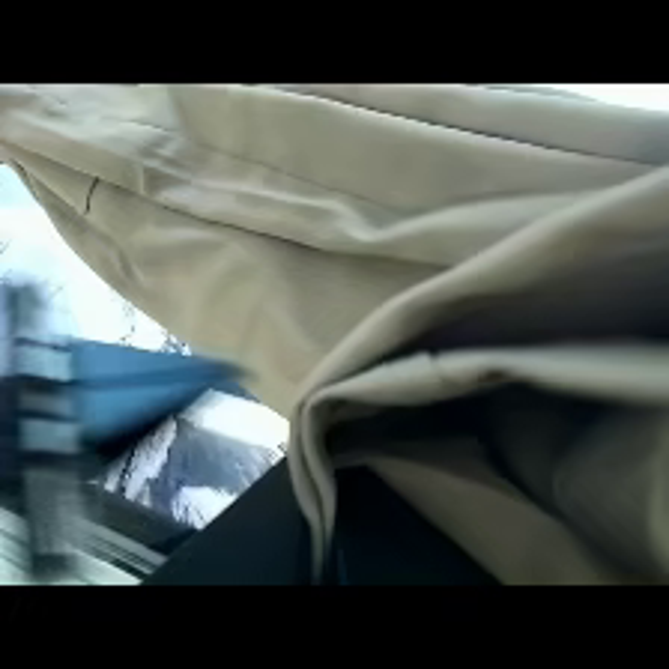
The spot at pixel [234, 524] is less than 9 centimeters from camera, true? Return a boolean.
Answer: false
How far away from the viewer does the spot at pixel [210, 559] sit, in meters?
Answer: 0.106
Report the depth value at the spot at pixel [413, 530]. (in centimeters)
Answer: 11.7
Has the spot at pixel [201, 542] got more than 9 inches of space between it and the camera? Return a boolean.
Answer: false
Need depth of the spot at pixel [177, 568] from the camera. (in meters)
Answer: 0.103
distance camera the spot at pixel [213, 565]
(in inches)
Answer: 4.1
